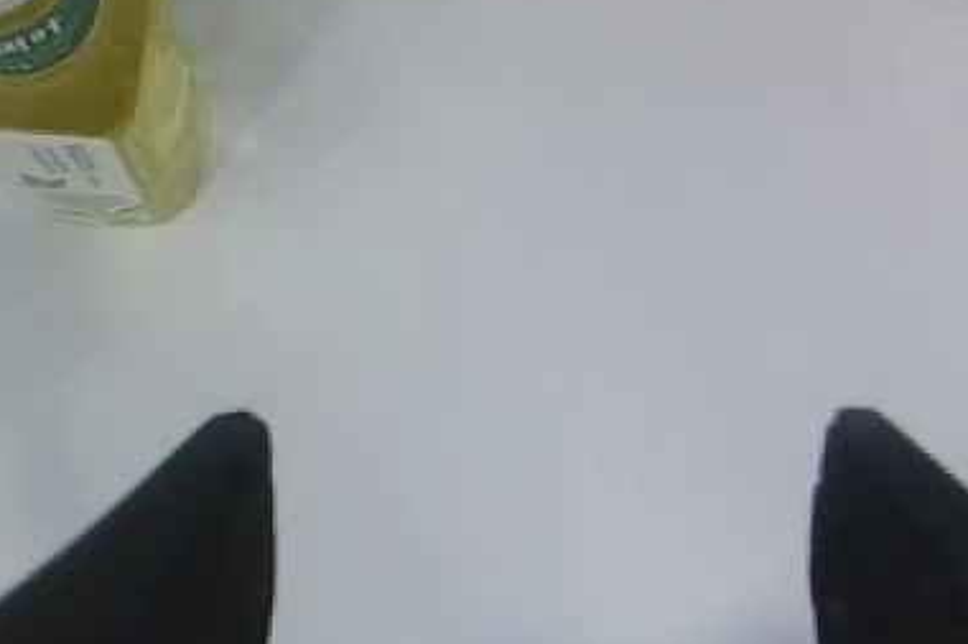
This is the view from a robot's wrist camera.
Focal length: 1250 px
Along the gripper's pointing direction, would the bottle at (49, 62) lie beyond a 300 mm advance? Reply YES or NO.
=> NO.
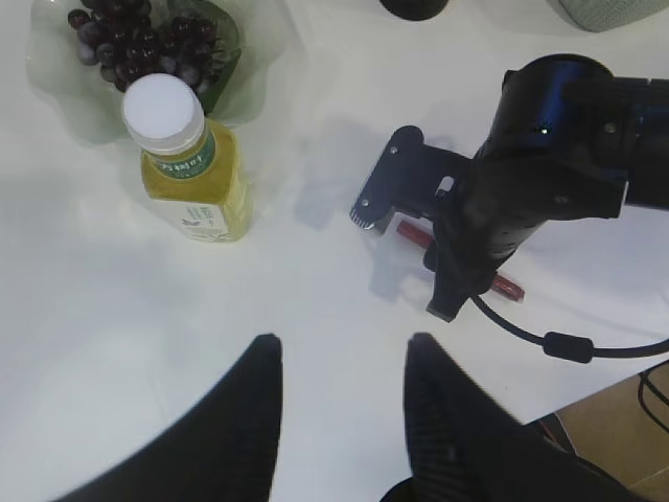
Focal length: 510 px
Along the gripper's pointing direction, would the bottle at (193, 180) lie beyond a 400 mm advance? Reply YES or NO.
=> NO.
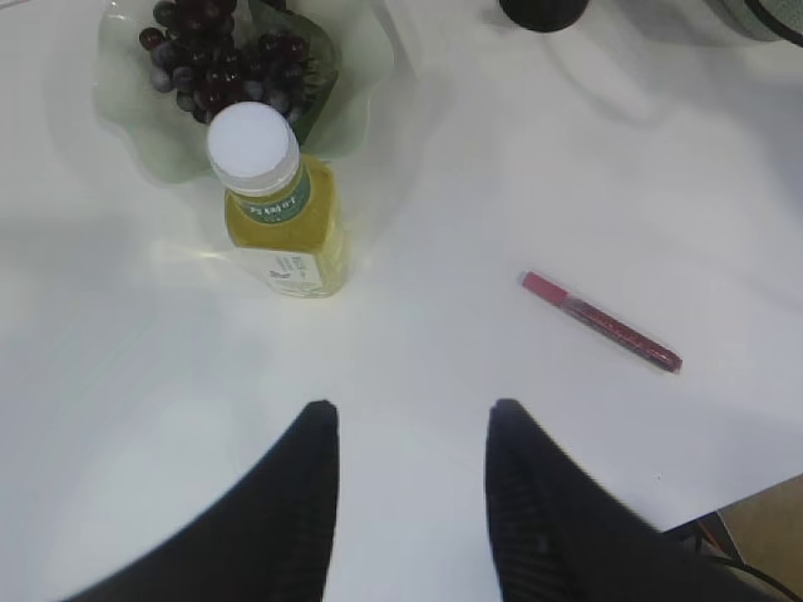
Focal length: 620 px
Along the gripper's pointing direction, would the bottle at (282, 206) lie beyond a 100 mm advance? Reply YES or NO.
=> YES.
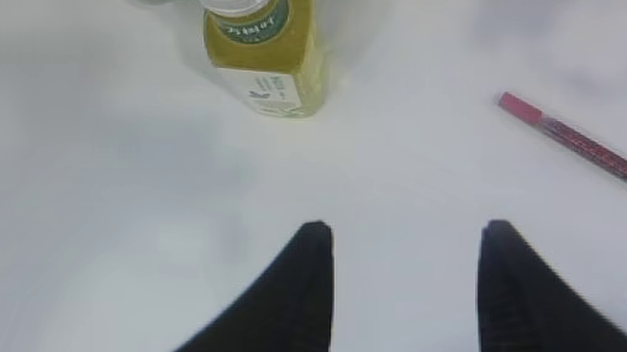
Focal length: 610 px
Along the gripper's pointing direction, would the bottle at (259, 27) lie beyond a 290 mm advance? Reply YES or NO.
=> NO.
